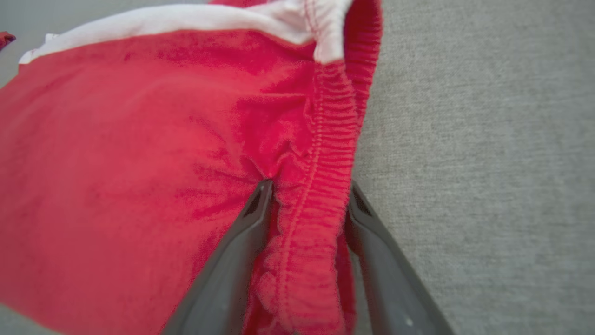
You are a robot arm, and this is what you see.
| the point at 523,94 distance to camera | 3.7 in |
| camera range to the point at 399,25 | 4.8 in |
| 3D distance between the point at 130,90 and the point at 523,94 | 8.0 in |
